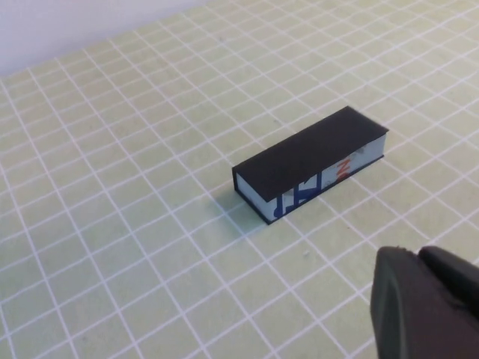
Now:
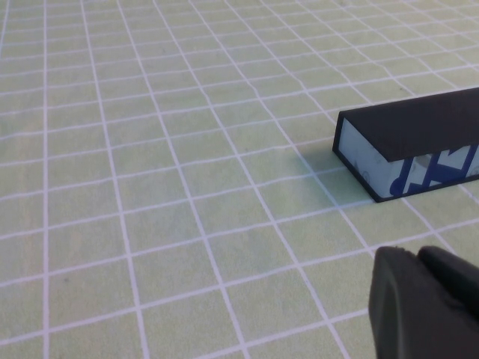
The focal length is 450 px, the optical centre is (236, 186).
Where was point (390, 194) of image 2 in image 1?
[275, 217]
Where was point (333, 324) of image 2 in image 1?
[252, 317]
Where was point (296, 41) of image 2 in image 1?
[192, 90]
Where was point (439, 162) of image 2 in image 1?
[300, 189]
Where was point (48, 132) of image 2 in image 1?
[28, 230]
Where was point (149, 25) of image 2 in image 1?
[71, 101]
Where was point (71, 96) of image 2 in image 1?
[33, 191]
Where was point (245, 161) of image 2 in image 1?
[177, 215]
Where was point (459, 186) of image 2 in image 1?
[318, 197]
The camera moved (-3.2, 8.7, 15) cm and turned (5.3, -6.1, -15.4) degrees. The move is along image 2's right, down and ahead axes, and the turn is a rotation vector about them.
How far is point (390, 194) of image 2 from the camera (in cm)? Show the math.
In image 1: (275, 217)
Lens distortion: small
Without the rotation = (275, 217) rotated by (-5.3, 6.1, 15.4) degrees = (308, 276)
Shift in x = 308 - 390 = -82 px
Pixels from centre = 308 - 236 = 72 px
Depth = (focal length * move right - pixels from centre * move ahead) / shift = (450 * (-3.2) - 72 * 15) / (-82) = (-1440 - 1080) / (-82) = -2520 / (-82) = 30.7 cm
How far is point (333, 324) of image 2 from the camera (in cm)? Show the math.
In image 1: (252, 317)
Lens distortion: small
Without the rotation = (252, 317) rotated by (-5.3, 6.1, 15.4) degrees = (258, 370)
Shift in x = 258 - 333 = -75 px
Pixels from centre = 258 - 236 = 22 px
Depth = (focal length * move right - pixels from centre * move ahead) / shift = (450 * (-3.2) - 22 * 15) / (-75) = (-1440 - 330) / (-75) = -1770 / (-75) = 23.6 cm
